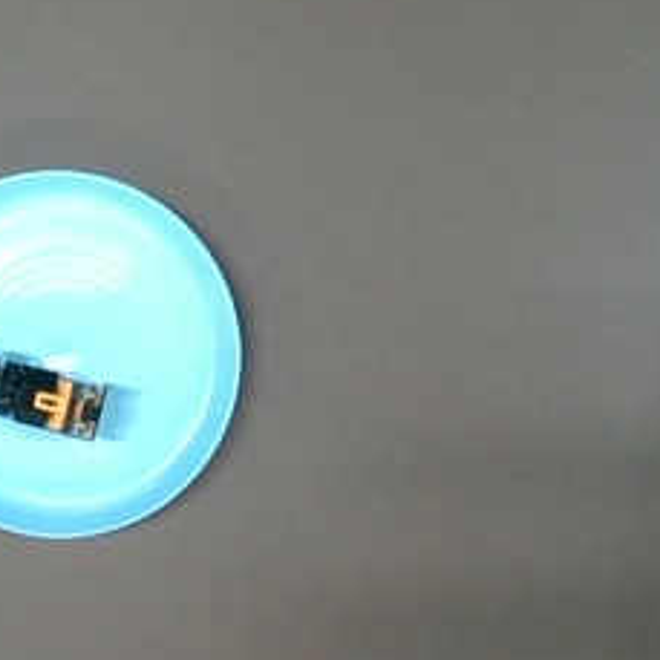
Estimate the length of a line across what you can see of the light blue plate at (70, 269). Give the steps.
True span ≈ 18.6 cm
Edges: (59, 171), (59, 537)
Span in pixels = 537 - 171 = 366 px
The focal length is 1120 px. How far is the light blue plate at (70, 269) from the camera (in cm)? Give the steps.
Distance = focal length × true span / span in pixels = 1120 × 18.6 / 366 = 56.9 cm
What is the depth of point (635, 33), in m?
0.567
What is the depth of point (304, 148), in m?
0.574
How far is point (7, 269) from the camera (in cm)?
57.3
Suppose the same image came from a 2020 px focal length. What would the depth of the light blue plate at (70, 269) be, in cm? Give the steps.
Distance = focal length × true span / span in pixels = 2020 × 18.6 / 366 = 102.7 cm
